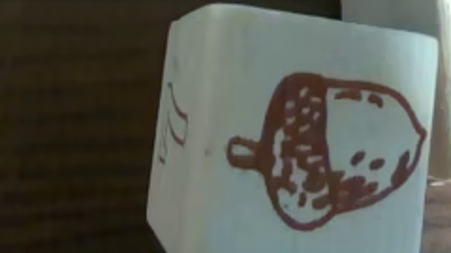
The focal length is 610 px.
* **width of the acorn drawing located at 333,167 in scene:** 2 centimetres.
